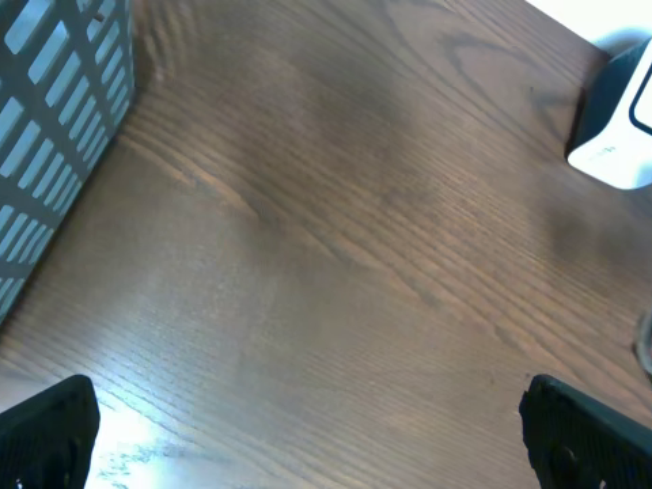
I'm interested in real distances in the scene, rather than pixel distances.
How far off is the point at 633,432 from the point at 385,80? A rough figure will do. Reply in plain English. The point at 385,80 and the point at 633,432 sit about 40 centimeters from each other.
Which is the more distant of the point at 381,451 and the point at 534,220? Reply in plain English. Of the point at 381,451 and the point at 534,220, the one with the larger depth is the point at 534,220.
Which of the point at 633,432 or the point at 63,311 is the shorter distance from the camera? Reply in plain English. Between the point at 633,432 and the point at 63,311, the one more in the foreground is the point at 633,432.
camera to the point at 367,249 distance pls
A rough figure will do. Reply in plain English. The distance from the camera to the point at 367,249 comes out to 40 centimeters.
What's the depth to the point at 431,332? A rough figure will do. Reply in plain English. The distance between the lens and the point at 431,332 is 40 centimeters.
So how far is the point at 431,332 from the point at 367,249? A rough figure will do. Reply in plain English. Going straight from the point at 431,332 to the point at 367,249 covers 9 centimeters.
Compute the norm of the vector from the point at 534,220 to the point at 381,451. A rough figure will do. Reply in plain English. The point at 381,451 lies at a distance from the point at 534,220 of about 26 centimeters.
I'd like the distance from the camera to the point at 385,80. A rough figure will do. Reply in plain English. The scene depth at the point at 385,80 is 42 centimeters.
